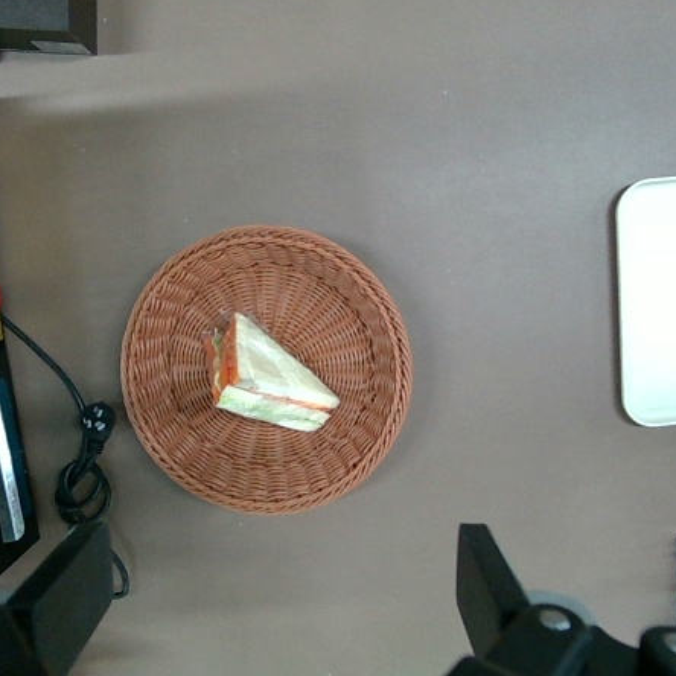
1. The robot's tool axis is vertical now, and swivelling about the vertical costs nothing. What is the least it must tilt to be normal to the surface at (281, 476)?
~45°
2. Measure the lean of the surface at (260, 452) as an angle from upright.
~86°
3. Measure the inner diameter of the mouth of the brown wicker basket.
~27.4 centimeters
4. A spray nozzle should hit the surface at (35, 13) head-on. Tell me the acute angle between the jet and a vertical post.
~3°
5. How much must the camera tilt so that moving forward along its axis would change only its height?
~7°
